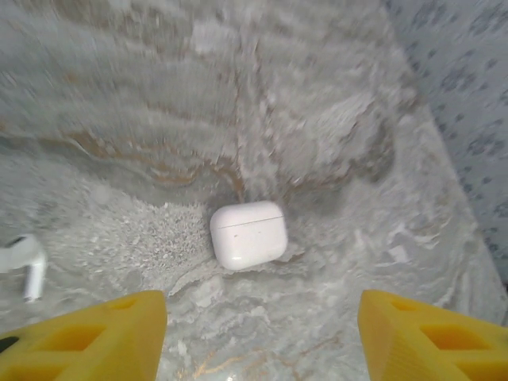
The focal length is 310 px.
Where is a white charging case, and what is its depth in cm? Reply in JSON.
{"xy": [249, 234], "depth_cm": 21.4}
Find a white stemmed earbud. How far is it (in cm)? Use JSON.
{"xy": [24, 252], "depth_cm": 14.9}
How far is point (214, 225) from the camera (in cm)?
20.9
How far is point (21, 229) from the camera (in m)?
0.159
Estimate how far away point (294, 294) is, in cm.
25.0
